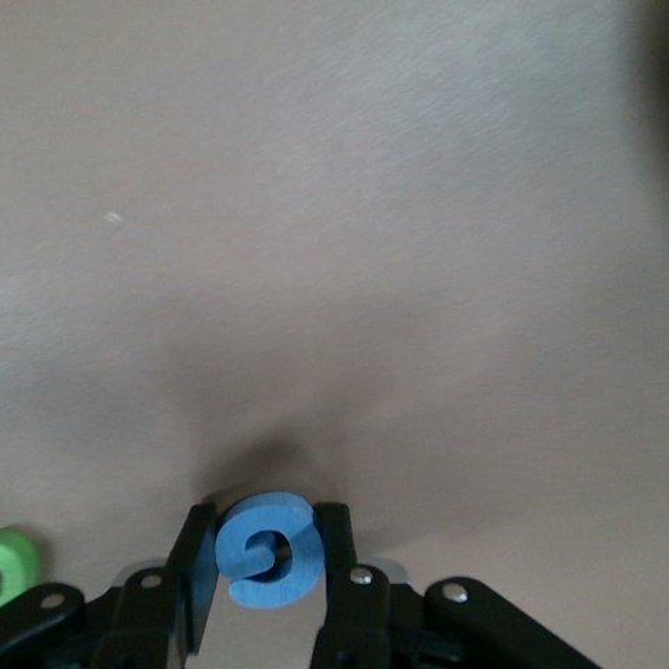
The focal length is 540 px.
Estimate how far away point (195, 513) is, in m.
0.15
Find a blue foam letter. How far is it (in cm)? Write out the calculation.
Pixel: (262, 549)
Edge pixels: (254, 497), (283, 604)
Apparent size = √((283 − 254)² + (604 − 497)²) = 111 px
Physical size ≈ 3.2 cm
Depth = focal length × physical size ÷ apparent size = 540 × 3.2 ÷ 111 = 15.6 cm
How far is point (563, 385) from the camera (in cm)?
15.4
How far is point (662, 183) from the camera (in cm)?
14.3
